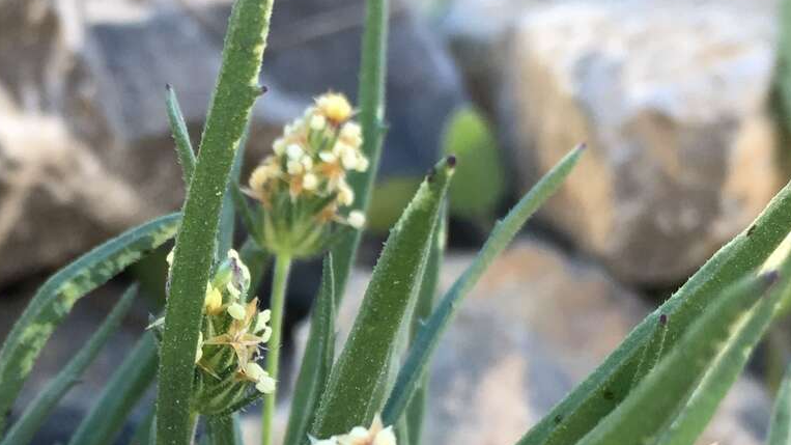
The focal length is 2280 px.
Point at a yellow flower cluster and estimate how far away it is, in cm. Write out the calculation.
Position in the image: (231, 342)
Edge pixels: (227, 412), (235, 251)
Size in pixels = √((235 − 227)² + (412 − 251)²) = 161 px
Actual size ≈ 1.3 cm
Depth = focal length × actual size / size in pixels = 2280 × 1.3 / 161 = 18.4 cm
